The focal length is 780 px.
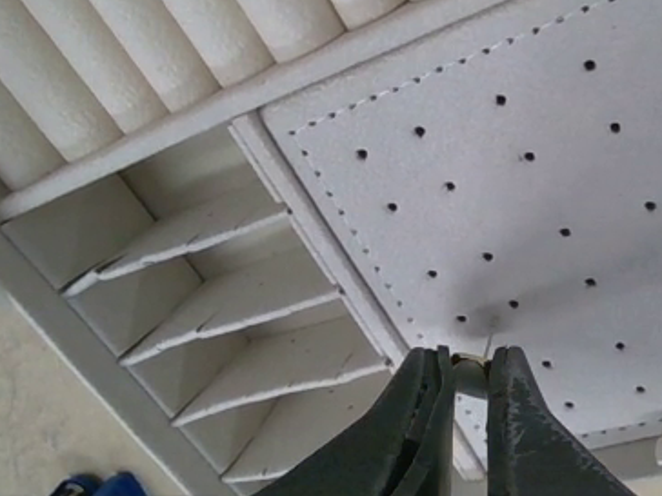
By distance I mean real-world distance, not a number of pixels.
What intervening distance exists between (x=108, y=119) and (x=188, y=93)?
0.021 m

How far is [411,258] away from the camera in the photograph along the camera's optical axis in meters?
0.153

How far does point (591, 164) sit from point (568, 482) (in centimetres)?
6.8

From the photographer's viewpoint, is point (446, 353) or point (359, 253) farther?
point (359, 253)

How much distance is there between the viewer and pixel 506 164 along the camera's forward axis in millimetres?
136

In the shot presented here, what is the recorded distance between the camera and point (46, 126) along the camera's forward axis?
170mm

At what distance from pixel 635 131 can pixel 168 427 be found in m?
0.129

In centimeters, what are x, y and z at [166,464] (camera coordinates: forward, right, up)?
(19.4, -3.6, -5.0)

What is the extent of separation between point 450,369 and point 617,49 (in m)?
0.058

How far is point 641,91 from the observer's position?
0.393ft

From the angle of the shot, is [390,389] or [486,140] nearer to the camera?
[390,389]

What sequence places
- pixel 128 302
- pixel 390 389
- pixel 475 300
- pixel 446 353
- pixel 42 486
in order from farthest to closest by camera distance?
pixel 42 486 > pixel 128 302 > pixel 475 300 > pixel 446 353 > pixel 390 389

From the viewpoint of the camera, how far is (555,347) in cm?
15.4

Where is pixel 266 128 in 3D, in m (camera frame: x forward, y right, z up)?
(0.148, -0.011, 0.022)

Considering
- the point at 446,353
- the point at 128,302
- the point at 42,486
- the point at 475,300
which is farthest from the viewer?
the point at 42,486

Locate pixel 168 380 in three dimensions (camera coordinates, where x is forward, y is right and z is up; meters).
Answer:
(0.196, -0.036, -0.031)

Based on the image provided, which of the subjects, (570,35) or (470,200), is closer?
(570,35)

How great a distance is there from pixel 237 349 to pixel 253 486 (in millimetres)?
34

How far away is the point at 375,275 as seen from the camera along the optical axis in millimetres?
158

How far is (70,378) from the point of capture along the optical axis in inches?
13.07

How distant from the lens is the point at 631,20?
0.375 feet

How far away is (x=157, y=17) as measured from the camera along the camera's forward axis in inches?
5.94

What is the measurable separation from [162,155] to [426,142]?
0.083 m
